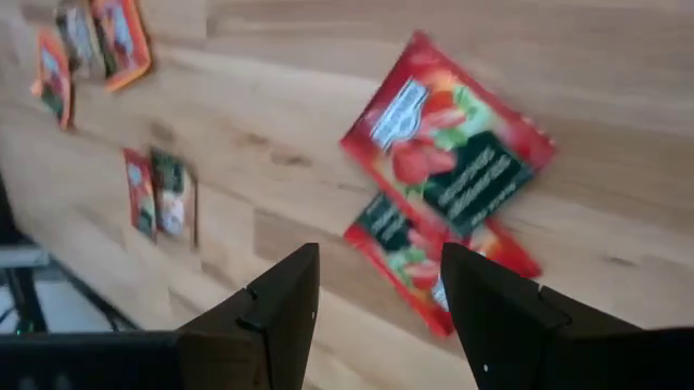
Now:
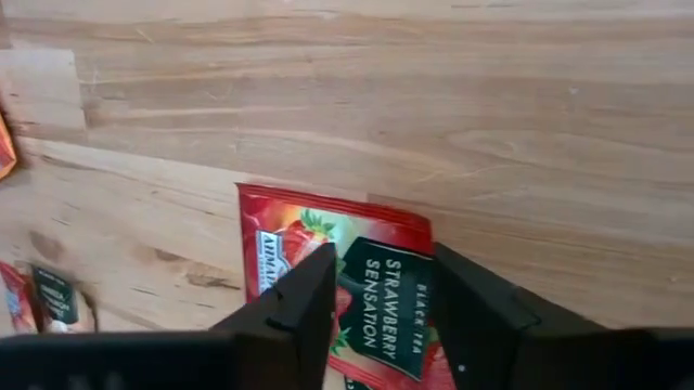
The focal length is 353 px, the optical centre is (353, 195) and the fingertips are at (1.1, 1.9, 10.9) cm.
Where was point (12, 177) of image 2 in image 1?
[145, 77]
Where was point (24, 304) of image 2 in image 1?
[145, 177]
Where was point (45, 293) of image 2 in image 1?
[160, 169]
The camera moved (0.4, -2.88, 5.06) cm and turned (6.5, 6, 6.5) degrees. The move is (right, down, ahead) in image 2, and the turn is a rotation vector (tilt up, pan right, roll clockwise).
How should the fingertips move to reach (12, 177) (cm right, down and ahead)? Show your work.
In image 1: (145, 77)
Lens distortion: small
Corrected for the turn = (145, 77) rotated by (-6.5, -6, -6.5) degrees = (88, 140)
Disparity in x = 88 − 12 = 76 px
Pixels from centre = 88 − 353 = -265 px
Depth = (focal length × move right − pixels from centre × move ahead) / disparity = (353 × 0.4 − (-265) × 5.06) / 76 = (141.2 − (-1340.9)) / 76 = 1482.1 / 76 = 19.5 cm
Right of the camera ≈ -19.1 cm
Down from the camera ≈ -1.0 cm
Offset = (right, down, depth) − fingertips = (-19.1, -1.0, 19.5) − (1.1, 1.9, 10.9) = (-20.2, -2.9, 8.6) cm
Between the fingers? no
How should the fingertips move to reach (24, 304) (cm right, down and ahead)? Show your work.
In image 1: (145, 177)
Lens distortion: small
Corrected for the turn = (145, 177) rotated by (-6.5, -6, -6.5) degrees = (92, 245)
Disparity in x = 92 − 24 = 68 px
Pixels from centre = 92 − 353 = -261 px
Depth = (focal length × move right − pixels from centre × move ahead) / disparity = (353 × 0.4 − (-261) × 5.06) / 68 = (141.2 − (-1320.66)) / 68 = 1461.86 / 68 = 21.5 cm
Right of the camera ≈ -20.4 cm
Down from the camera ≈ 6.8 cm
Offset = (right, down, depth) − fingertips = (-20.4, 6.8, 21.5) − (1.1, 1.9, 10.9) = (-21.5, 4.9, 10.6) cm
Between the fingers? no
